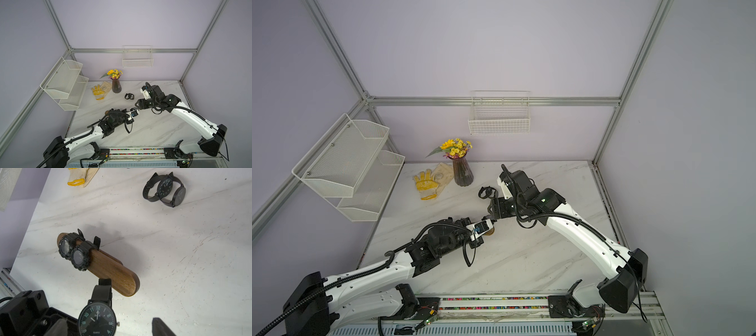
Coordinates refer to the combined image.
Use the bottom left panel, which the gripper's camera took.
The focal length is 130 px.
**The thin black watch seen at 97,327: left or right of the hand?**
Left

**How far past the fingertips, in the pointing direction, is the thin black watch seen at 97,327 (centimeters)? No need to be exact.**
2 cm

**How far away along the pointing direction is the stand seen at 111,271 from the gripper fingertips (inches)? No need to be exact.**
7 in

